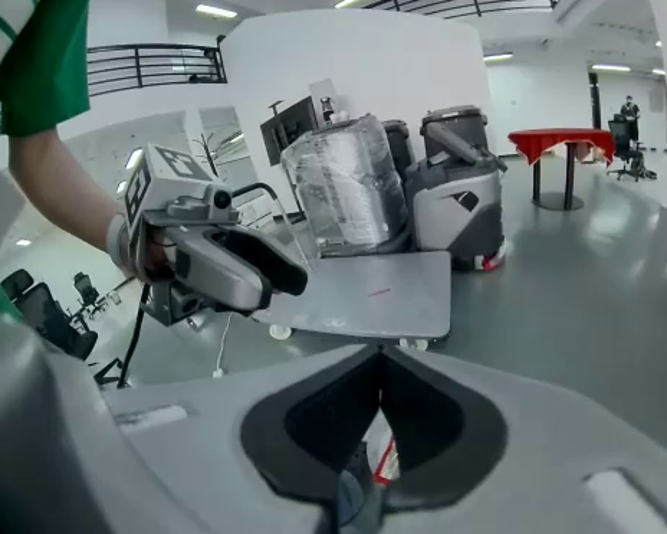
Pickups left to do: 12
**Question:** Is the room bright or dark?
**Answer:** The room is brightly lit, with ceiling lights on.

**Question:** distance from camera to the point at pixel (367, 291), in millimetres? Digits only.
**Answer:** 1127

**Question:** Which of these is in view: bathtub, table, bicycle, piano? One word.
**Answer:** Table

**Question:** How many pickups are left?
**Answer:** There are 12 pickups left to do.

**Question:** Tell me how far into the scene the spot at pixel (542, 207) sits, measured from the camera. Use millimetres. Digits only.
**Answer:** 1447

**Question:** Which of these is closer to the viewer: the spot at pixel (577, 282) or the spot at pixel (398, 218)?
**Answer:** spot at pixel (577, 282)

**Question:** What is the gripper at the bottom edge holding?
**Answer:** It doesn't appear to be holding anything, though something with a red edge is visible through the gap between its jaws.

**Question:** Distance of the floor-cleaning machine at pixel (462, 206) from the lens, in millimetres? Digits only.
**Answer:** 986

